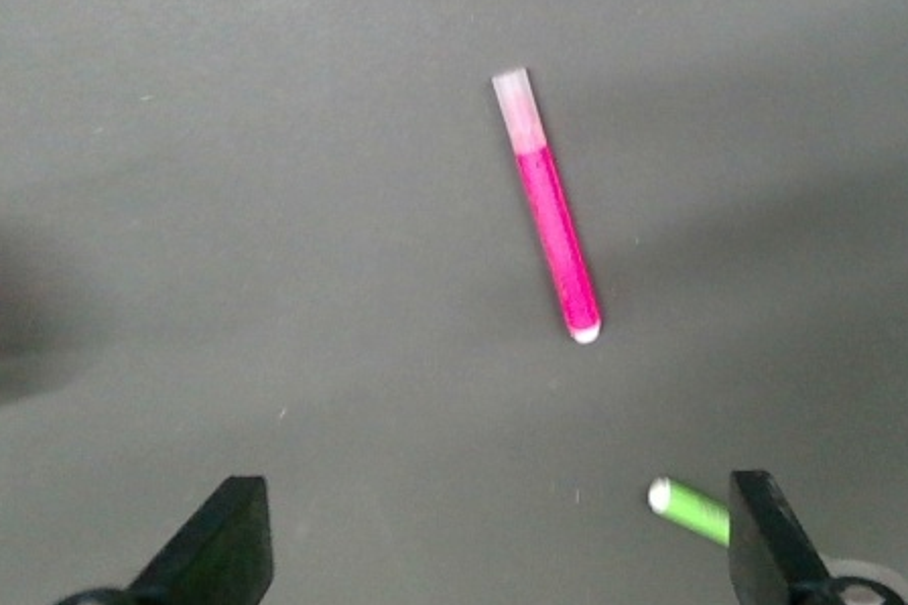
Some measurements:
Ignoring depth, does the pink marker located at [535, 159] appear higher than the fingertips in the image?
Yes.
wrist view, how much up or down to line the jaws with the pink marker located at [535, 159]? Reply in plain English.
In the end effector's frame, the pink marker located at [535, 159]'s up/down displacement from the approach line is 7.6cm up.
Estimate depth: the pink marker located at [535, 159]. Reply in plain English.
The pink marker located at [535, 159] appears at a camera distance of 35.6cm.
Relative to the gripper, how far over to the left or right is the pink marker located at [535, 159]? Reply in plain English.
The left/right displacement of the pink marker located at [535, 159] relative to the tool tip is 0.2cm to the right.
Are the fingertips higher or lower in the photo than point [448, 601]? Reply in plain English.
The fingertips are higher in the photo.
